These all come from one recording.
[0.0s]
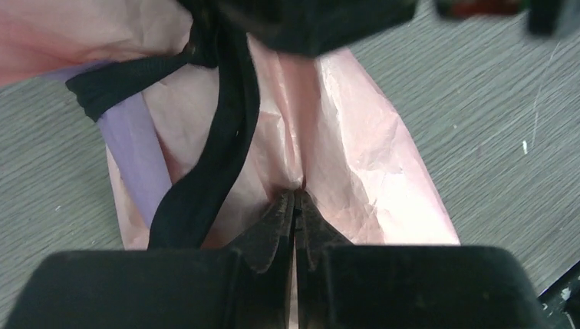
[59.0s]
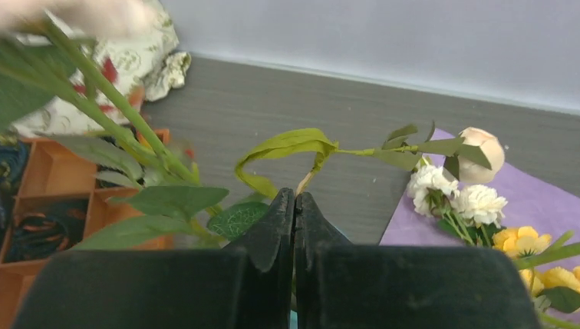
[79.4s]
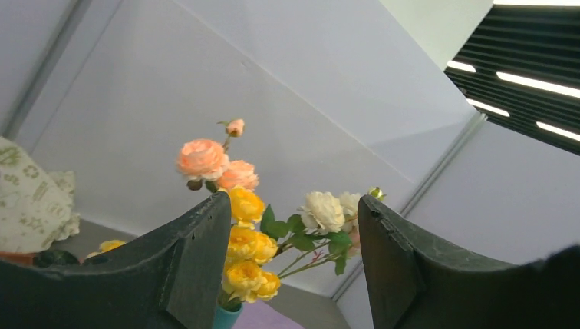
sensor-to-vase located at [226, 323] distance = 56.8 cm.
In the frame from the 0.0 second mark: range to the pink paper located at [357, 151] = 13.7 cm.
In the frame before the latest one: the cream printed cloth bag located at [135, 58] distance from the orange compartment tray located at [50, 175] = 20.5 cm.
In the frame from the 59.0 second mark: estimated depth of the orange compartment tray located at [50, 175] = 47.1 cm.
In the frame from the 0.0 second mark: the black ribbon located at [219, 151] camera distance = 13.9 cm.
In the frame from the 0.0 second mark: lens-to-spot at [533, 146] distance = 19.8 cm.
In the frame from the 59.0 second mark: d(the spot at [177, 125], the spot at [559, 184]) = 63.8 cm.
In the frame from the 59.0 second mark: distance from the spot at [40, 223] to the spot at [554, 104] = 85.9 cm.
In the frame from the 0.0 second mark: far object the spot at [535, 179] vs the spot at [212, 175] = The spot at [535, 179].
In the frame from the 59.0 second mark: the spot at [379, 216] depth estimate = 48.2 cm.
